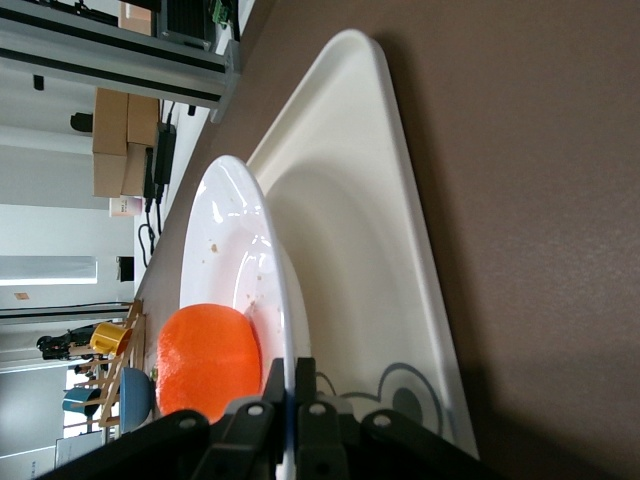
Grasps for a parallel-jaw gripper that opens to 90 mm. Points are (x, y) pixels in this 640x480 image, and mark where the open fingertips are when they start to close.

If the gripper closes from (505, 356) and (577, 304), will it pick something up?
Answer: No

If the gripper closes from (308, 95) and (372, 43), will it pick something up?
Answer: No

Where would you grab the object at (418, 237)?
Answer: [[320, 44], [356, 105]]

